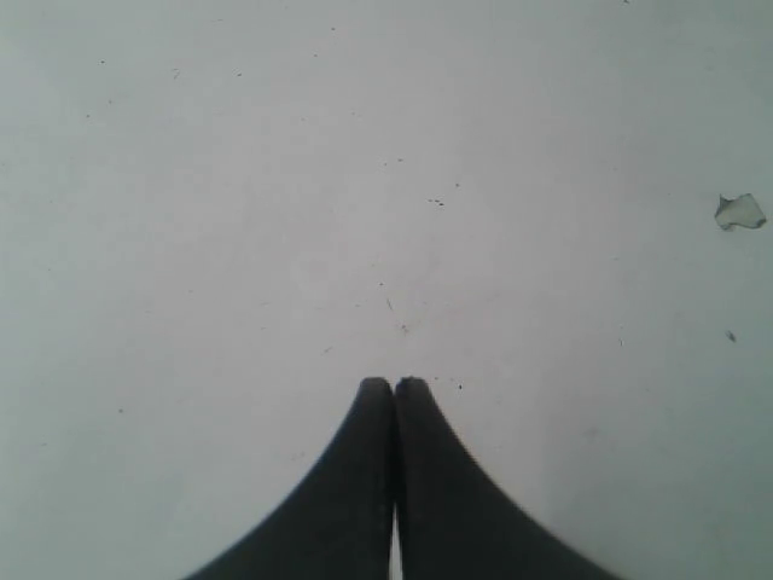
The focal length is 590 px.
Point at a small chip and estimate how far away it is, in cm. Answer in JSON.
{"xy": [739, 213], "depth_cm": 27.7}
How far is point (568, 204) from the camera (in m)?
0.298
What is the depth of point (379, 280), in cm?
29.6
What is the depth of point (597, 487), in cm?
22.5
